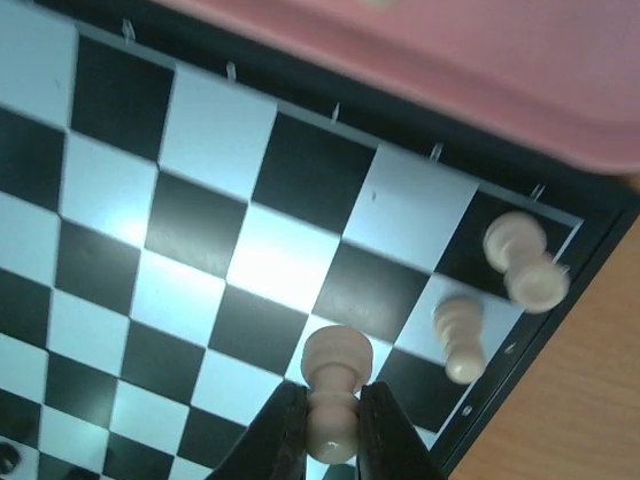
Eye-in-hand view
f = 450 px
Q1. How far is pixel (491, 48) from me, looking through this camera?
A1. approx. 5.1 inches

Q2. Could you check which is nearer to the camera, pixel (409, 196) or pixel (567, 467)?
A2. pixel (409, 196)

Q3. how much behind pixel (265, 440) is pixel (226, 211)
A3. approx. 3.2 inches

